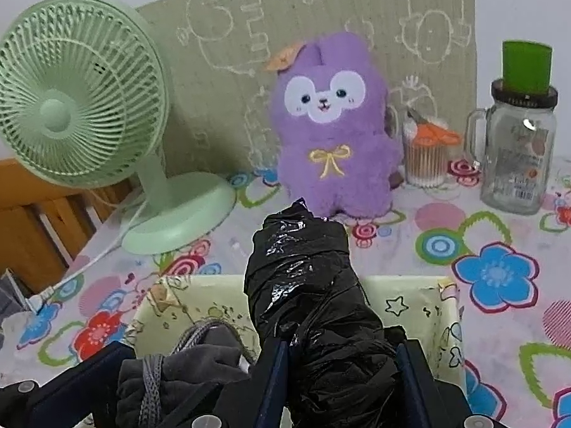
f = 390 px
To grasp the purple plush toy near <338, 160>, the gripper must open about 12.0 centimetres.
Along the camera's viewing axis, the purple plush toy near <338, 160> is 40.5 centimetres out.
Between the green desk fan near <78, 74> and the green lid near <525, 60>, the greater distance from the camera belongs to the green lid.
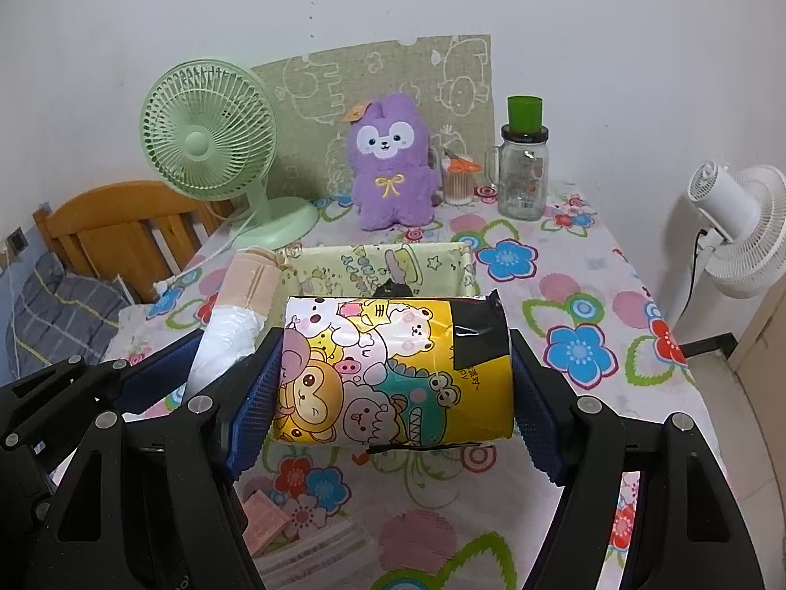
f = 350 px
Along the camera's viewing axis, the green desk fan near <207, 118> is 38.4 centimetres out.
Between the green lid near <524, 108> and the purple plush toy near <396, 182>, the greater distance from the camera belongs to the purple plush toy.
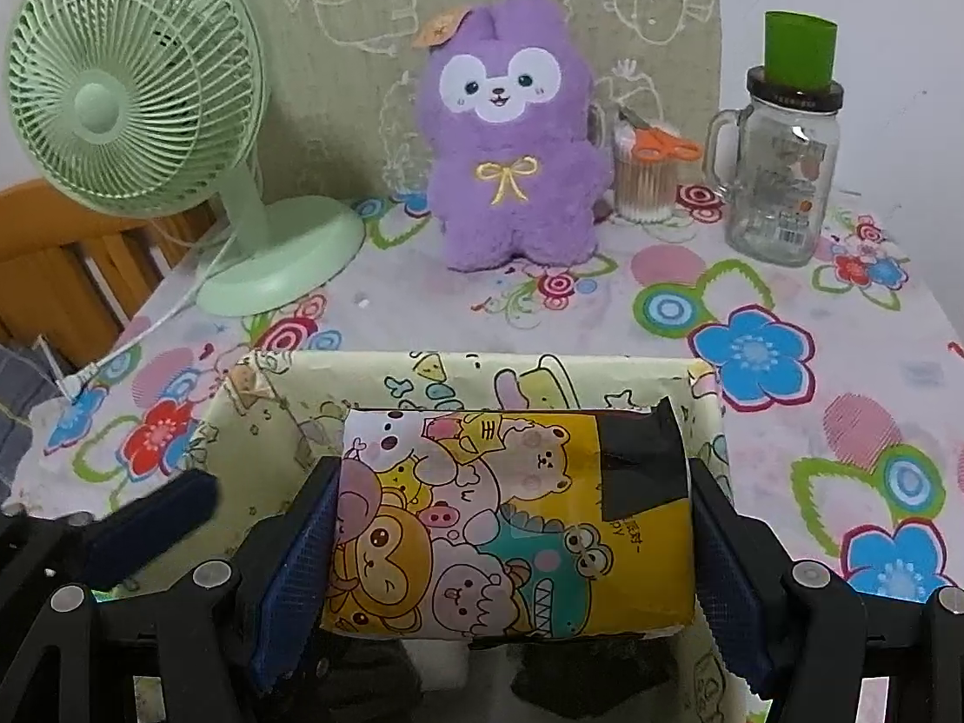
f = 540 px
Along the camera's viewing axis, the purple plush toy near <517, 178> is 36.9 centimetres out.
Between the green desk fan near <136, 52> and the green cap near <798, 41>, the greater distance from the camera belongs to the green cap.
